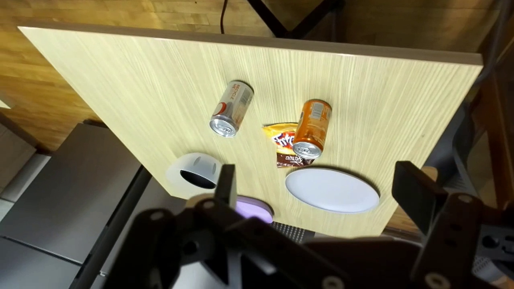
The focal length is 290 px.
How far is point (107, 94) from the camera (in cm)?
76.0
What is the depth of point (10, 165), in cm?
317.4
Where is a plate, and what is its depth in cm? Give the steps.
Pixel: (332, 190)
Endpoints: (286, 177), (379, 200)
Size in the image = √((379 − 286)² + (200 − 177)²) = 96 px
Real size ≈ 25.1 cm
Distance from the camera = focal length × real size / size in the image = 290 × 25.1 / 96 = 75.8 cm
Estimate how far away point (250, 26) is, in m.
1.134
